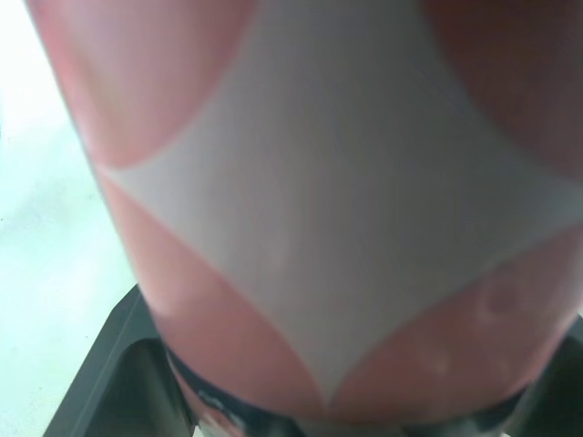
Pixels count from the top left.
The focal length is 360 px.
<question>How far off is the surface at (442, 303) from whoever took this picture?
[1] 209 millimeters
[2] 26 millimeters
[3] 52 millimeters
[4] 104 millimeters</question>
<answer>3</answer>
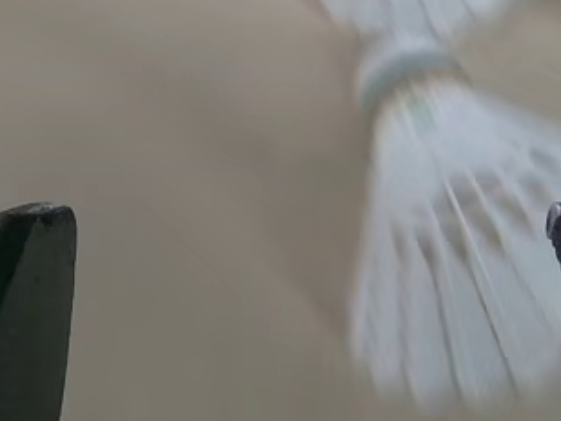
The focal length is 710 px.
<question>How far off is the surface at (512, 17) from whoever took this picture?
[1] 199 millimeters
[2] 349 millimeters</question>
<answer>1</answer>
